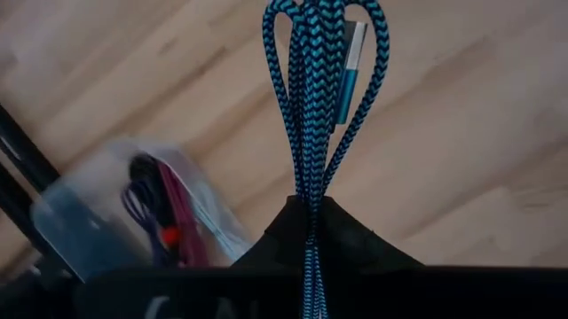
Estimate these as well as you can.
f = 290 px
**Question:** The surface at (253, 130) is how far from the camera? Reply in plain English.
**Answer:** The z-distance from the camera to the surface at (253, 130) is 311 millimetres.

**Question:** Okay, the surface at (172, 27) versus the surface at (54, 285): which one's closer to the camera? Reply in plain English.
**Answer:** For the surface at (172, 27) versus the surface at (54, 285), closer to the camera is the surface at (172, 27).

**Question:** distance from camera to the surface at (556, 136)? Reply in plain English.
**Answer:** The distance from the camera to the surface at (556, 136) is 287 millimetres.

